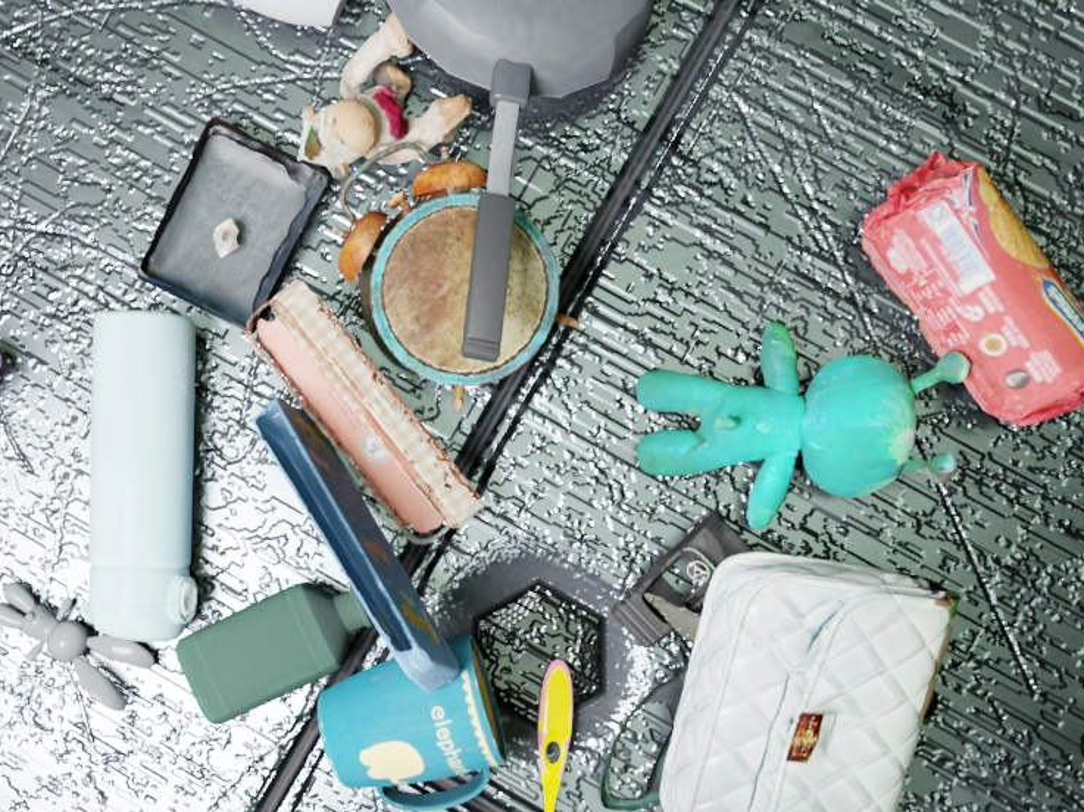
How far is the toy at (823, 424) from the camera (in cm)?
82.8
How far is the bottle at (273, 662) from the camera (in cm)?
85.9
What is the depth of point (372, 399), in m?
0.82
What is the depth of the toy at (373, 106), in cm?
84.0
